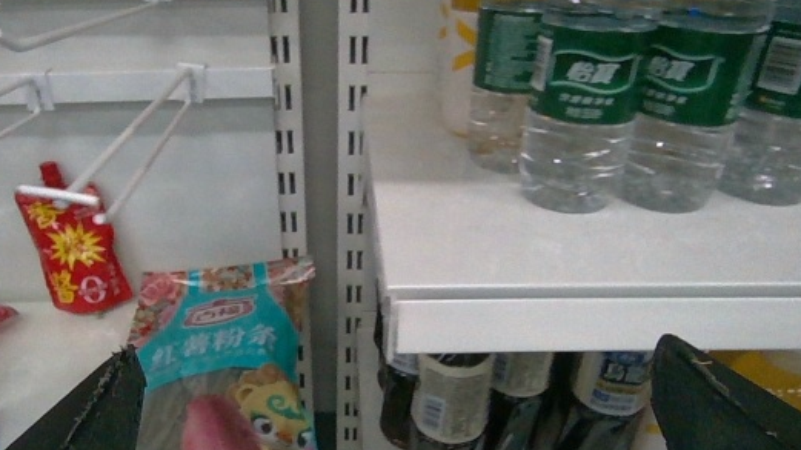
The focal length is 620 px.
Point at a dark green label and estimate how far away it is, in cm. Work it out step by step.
Pixel: (697, 72)
Edges: (695, 125), (704, 31)
Span in pixels = sqrt((704 - 695)^2 + (125 - 31)^2) = 94 px
True span ≈ 5.5 cm
Depth = focal length * true span / span in pixels = 620 * 5.5 / 94 = 36.3 cm
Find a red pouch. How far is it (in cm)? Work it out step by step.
Pixel: (82, 268)
Edges: (40, 259), (112, 232)
Span in pixels = sqrt((112 - 40)^2 + (259 - 232)^2) = 77 px
True span ≈ 8.9 cm
Depth = focal length * true span / span in pixels = 620 * 8.9 / 77 = 71.7 cm
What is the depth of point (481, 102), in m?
0.450
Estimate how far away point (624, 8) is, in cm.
34.0
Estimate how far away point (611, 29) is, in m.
0.344
